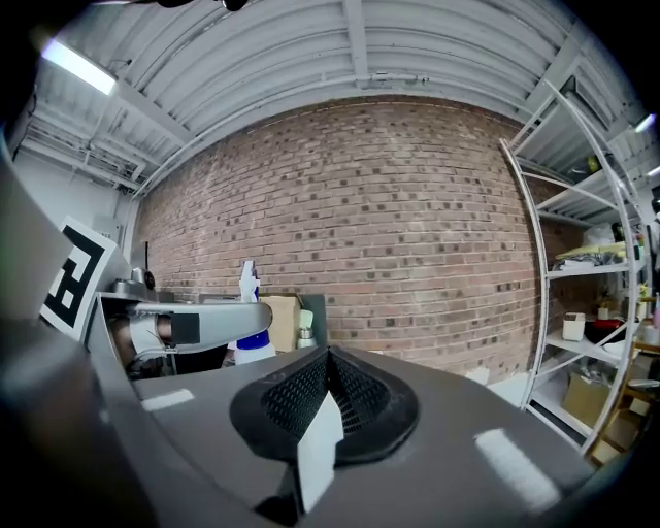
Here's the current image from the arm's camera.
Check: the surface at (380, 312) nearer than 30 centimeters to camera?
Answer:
No
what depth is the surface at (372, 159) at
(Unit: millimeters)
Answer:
784
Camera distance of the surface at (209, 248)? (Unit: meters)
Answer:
0.935
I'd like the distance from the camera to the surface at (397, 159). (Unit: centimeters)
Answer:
76.0
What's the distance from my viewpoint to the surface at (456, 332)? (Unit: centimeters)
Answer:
62.4
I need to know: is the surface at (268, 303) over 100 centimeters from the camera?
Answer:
No
